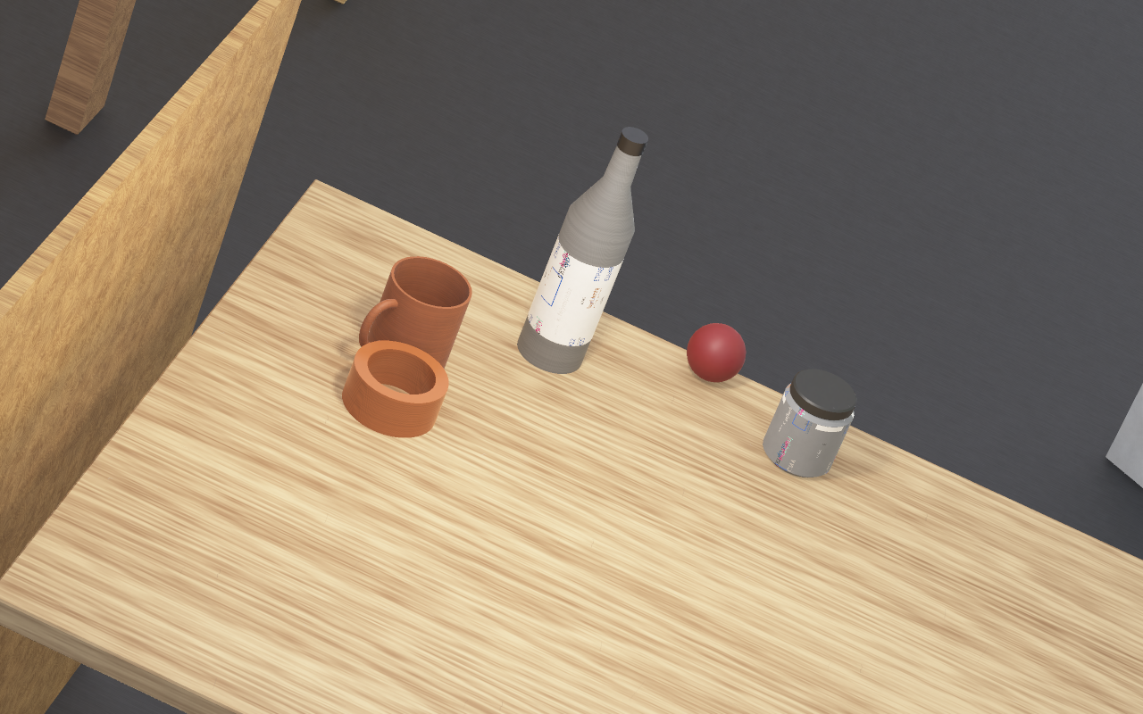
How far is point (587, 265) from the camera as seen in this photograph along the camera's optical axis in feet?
14.067

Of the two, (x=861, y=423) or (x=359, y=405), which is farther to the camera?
(x=861, y=423)

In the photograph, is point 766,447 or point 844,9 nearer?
point 766,447

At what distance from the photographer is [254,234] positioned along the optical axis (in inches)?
230.46

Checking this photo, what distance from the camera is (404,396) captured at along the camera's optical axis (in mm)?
4166

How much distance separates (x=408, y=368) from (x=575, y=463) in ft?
0.678

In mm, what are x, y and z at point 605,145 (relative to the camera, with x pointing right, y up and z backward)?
(55, 340, -6365)

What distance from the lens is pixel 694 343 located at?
174.25 inches

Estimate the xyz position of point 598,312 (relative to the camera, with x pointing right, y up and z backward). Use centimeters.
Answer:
(3.0, 4.9, -434.2)

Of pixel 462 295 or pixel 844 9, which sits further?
pixel 844 9

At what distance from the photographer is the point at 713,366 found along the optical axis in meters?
4.415

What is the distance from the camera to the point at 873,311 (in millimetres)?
6224

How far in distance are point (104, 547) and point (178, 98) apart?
0.506 meters

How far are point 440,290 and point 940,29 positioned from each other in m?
2.890

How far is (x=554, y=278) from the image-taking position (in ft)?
14.157

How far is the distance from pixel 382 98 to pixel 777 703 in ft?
7.921

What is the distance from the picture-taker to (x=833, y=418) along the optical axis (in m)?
4.315

